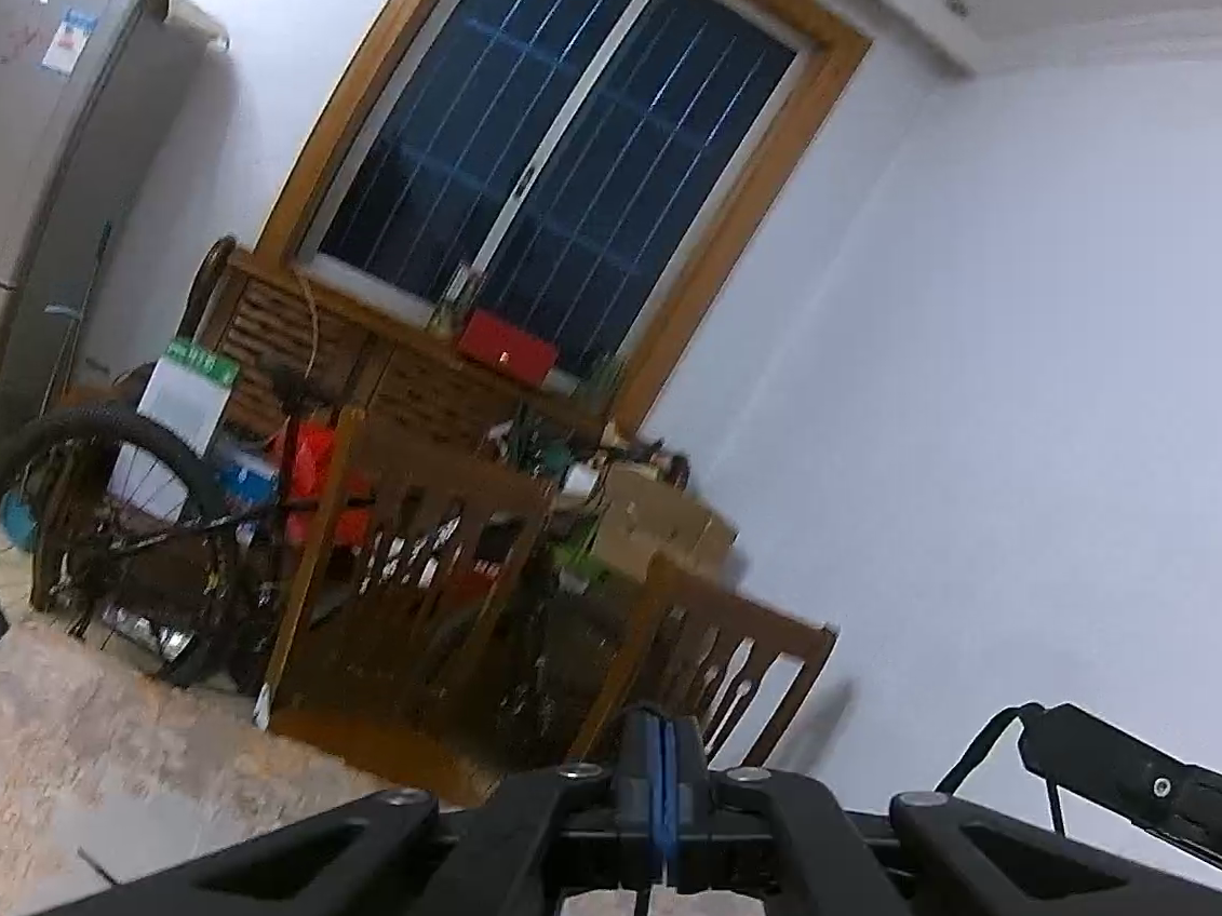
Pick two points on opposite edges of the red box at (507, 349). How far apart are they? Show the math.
Physical size ≈ 27.5 cm
Endpoints: (463, 327), (549, 370)
Size in pixels = √((549 − 463)² + (370 − 327)²) = 96 px
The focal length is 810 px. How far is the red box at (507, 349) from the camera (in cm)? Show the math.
Depth = focal length × physical size ÷ size in pixels = 810 × 27.5 ÷ 96 = 232.0 cm
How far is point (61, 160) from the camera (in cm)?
125.0
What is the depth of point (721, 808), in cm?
10.3
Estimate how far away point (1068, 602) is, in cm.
118.9
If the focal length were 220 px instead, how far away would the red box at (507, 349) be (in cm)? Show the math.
Depth = focal length × physical size ÷ size in pixels = 220 × 27.5 ÷ 96 = 63.0 cm
